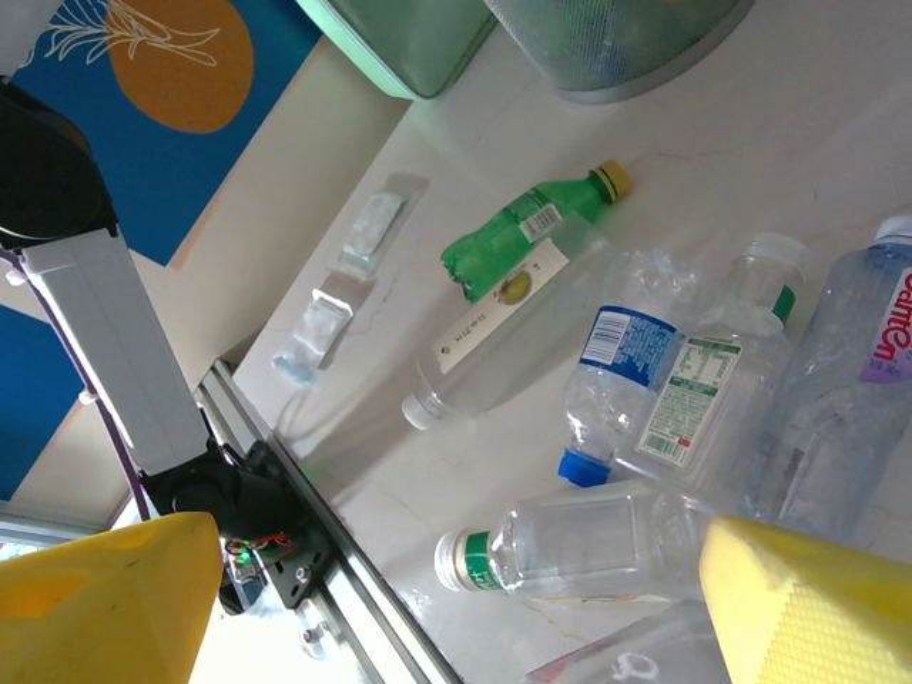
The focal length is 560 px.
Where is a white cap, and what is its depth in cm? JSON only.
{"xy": [771, 245], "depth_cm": 32.1}
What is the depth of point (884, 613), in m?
0.068
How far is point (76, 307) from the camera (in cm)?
36.0
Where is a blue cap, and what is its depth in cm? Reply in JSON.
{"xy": [580, 469], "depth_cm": 34.4}
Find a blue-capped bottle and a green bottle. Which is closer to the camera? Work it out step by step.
Blue-capped bottle: at (634, 338), depth ≈ 33.7 cm
Green bottle: at (482, 255), depth ≈ 44.3 cm
Compare the depths: 33.7 < 44.3
Closer: blue-capped bottle
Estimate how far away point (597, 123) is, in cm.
51.8
